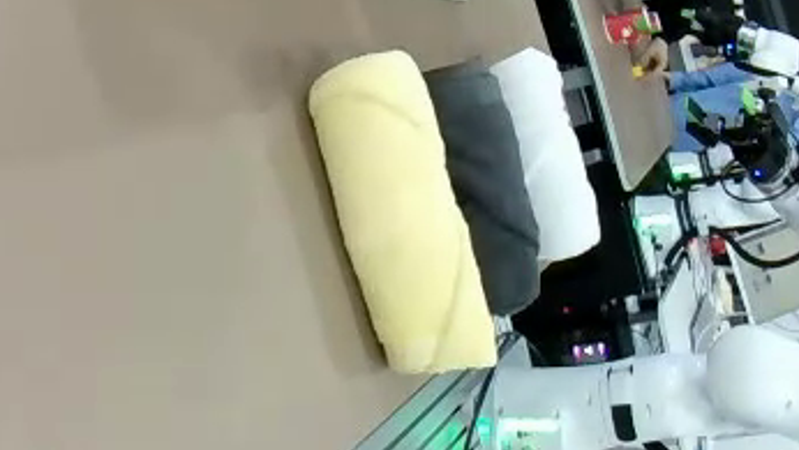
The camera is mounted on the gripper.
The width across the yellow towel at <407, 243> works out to 76 mm.
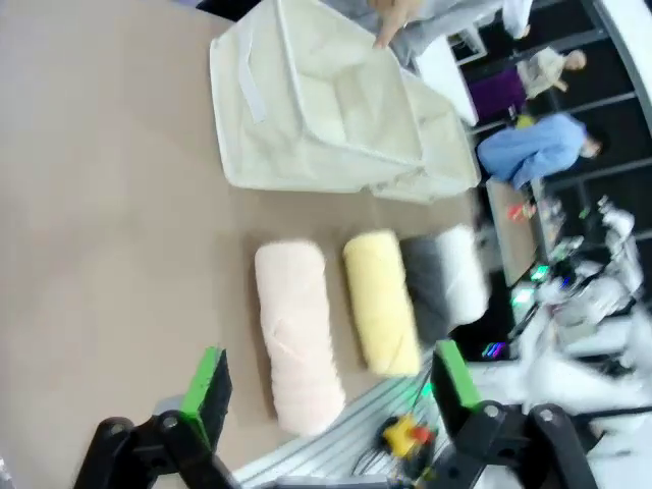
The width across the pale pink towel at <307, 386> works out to 73 mm.
